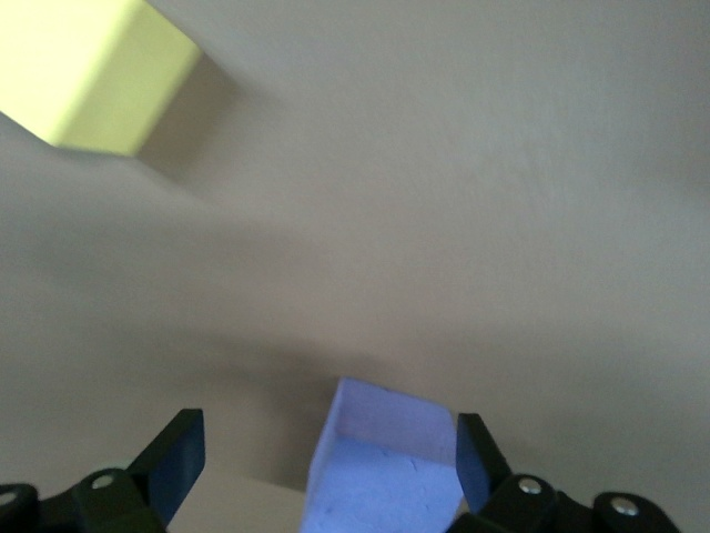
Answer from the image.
Query: Please estimate the fingertips' distance from the purple block at pixel (383,468). Report lengths in inches. Number only.
Result: 1.4
